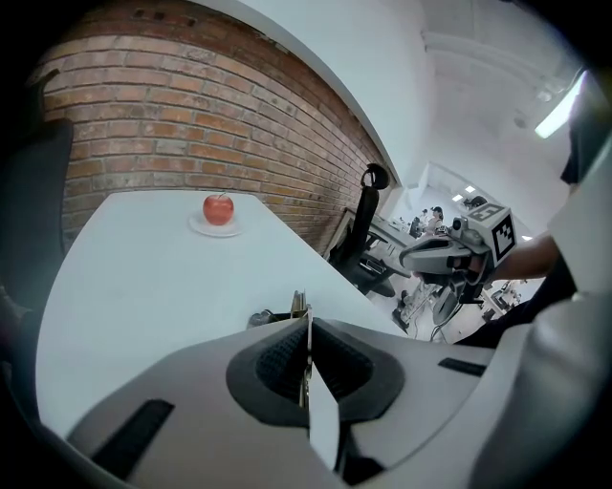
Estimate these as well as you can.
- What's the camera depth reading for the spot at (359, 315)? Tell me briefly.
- In this image, the depth of the spot at (359, 315) is roughly 0.281 m.
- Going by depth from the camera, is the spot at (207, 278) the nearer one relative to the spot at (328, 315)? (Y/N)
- Y.
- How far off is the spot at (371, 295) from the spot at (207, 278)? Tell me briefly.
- The spot at (371, 295) lies at a distance from the spot at (207, 278) of about 1.980 m.
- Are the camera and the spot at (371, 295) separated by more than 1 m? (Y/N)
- Y.
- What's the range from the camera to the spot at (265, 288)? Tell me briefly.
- The z-distance from the camera to the spot at (265, 288) is 0.253 m.
